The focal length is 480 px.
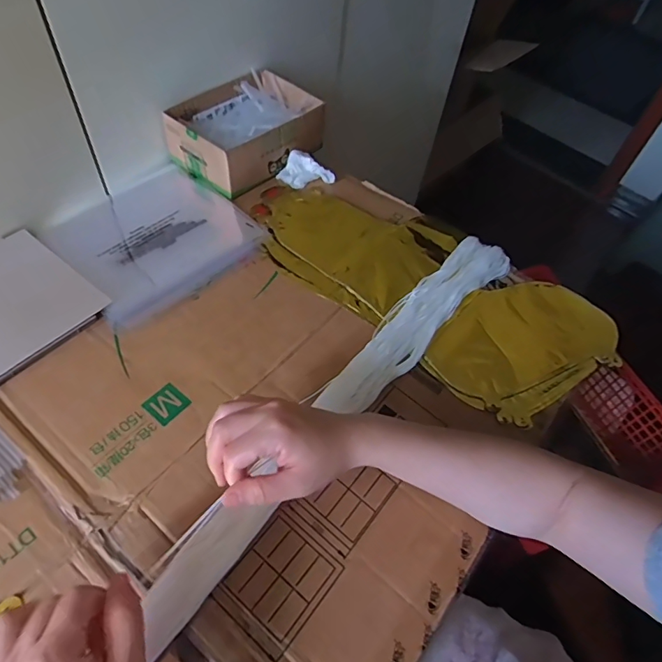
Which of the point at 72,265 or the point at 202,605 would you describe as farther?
the point at 72,265

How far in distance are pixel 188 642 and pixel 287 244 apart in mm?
413

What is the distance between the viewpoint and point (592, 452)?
0.798 m

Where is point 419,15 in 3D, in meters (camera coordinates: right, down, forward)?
(0.211, -0.754, 1.140)

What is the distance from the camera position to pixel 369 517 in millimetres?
413

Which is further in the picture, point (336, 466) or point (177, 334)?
point (177, 334)

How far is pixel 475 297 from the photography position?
0.571 metres

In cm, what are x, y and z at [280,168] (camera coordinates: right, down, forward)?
(-7.0, -22.5, 66.1)

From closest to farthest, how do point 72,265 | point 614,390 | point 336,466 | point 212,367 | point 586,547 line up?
point 336,466
point 586,547
point 212,367
point 72,265
point 614,390

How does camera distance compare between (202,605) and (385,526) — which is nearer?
(202,605)

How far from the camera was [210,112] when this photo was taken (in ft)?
2.198

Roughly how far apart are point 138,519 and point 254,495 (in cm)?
12.9

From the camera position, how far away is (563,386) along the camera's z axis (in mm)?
522

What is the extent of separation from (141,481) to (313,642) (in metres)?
0.186

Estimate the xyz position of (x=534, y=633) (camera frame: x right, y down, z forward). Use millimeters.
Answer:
(235, 349, 552)

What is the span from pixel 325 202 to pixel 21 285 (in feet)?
1.185

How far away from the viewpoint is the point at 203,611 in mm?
358

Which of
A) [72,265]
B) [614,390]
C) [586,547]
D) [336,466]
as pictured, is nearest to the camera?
[336,466]

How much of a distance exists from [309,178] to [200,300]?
249mm

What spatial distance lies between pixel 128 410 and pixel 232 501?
17.7 centimetres

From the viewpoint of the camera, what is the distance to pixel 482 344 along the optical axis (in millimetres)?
535

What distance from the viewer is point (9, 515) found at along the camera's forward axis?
0.381 m

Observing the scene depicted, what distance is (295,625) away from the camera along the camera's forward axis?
1.184 feet
